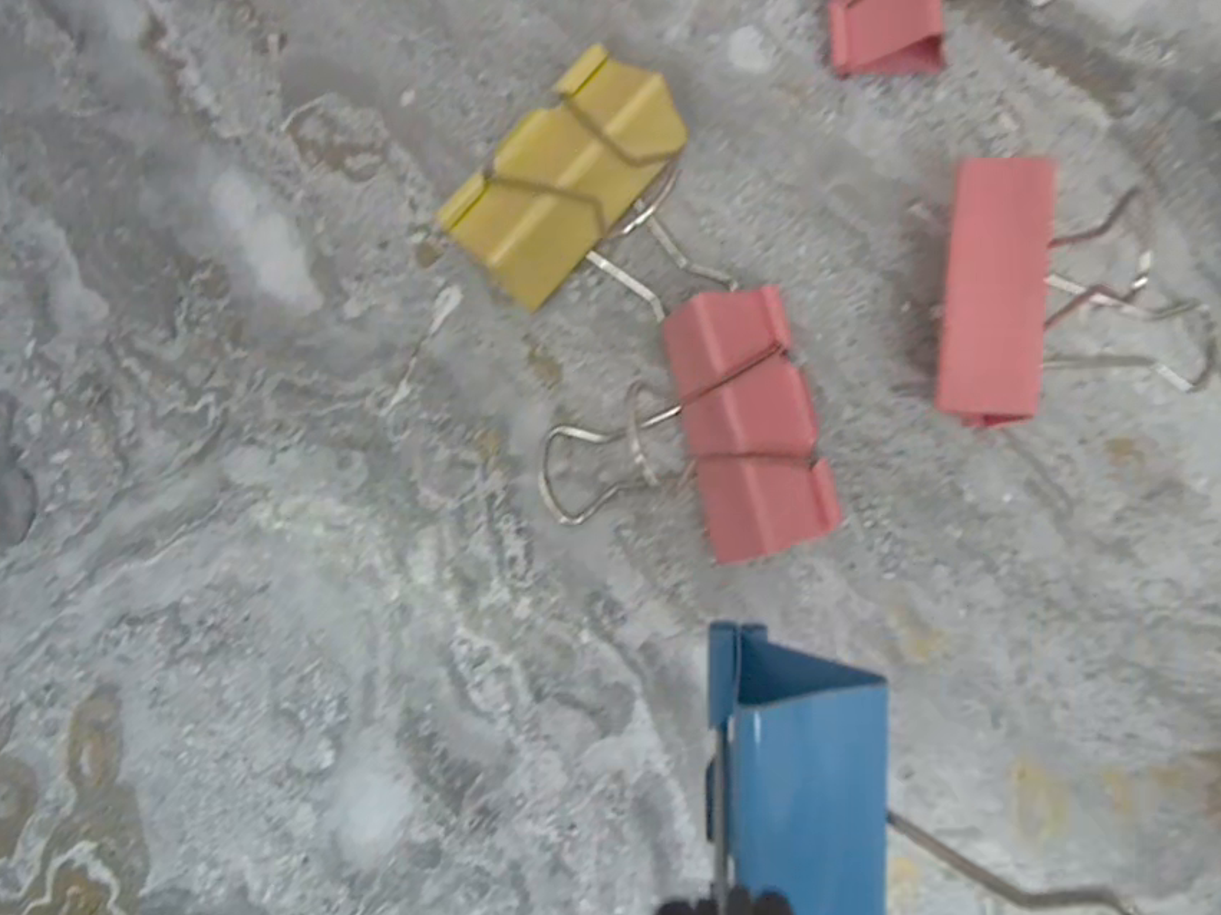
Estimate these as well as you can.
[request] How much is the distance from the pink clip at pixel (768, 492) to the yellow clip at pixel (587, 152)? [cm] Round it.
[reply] 7cm.
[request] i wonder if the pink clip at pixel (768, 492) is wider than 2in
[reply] No.
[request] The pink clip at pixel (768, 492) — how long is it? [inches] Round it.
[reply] 2in.
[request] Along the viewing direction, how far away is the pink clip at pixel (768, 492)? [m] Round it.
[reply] 0.19m.
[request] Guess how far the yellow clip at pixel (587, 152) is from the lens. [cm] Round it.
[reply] 19cm.
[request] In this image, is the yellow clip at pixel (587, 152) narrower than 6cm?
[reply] Yes.
